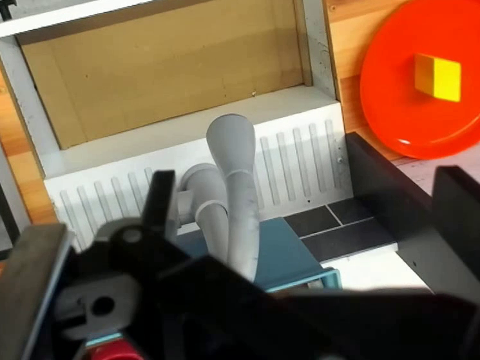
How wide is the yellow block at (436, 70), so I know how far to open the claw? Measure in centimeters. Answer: 4.5
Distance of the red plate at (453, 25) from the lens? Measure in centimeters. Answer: 48.0
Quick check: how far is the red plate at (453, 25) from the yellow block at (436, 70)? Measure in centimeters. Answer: 6.2
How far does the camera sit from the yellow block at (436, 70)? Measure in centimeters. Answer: 45.5
